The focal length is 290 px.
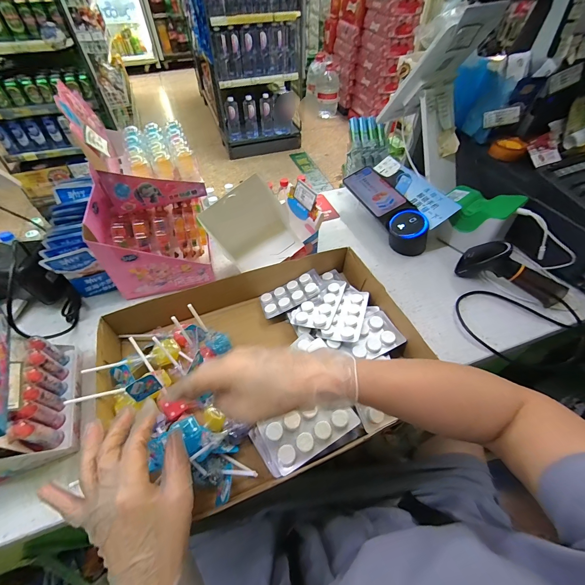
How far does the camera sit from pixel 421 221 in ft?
1.870

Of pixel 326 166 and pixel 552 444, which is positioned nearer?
pixel 552 444

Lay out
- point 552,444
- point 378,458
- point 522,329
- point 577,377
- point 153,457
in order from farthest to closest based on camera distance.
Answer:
point 577,377 > point 378,458 > point 522,329 > point 153,457 > point 552,444

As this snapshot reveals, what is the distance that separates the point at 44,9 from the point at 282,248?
1796mm

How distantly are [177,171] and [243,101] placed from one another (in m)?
2.077

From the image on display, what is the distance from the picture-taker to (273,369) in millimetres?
255

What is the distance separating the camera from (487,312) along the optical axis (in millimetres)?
506

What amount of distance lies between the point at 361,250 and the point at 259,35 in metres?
2.055

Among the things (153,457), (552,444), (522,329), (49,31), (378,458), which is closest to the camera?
(552,444)

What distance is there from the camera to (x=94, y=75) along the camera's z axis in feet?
4.940

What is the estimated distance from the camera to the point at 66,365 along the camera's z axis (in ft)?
1.404

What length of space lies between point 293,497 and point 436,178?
28.13 inches

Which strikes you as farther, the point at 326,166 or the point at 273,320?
the point at 326,166

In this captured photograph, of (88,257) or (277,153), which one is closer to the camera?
(88,257)

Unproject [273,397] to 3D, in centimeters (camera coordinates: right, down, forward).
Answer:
(-1.6, 8.8, 24.6)

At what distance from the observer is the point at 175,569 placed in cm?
23.4

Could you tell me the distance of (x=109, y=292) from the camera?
529 millimetres

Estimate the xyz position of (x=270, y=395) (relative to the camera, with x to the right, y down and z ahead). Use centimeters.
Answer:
(-1.8, 8.7, 24.6)

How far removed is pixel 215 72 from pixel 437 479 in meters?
2.427

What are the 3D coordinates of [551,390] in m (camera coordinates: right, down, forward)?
(0.966, 0.365, 1.091)

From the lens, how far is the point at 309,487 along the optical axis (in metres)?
0.581

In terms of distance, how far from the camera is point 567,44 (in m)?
0.447

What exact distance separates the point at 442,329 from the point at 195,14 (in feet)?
7.381
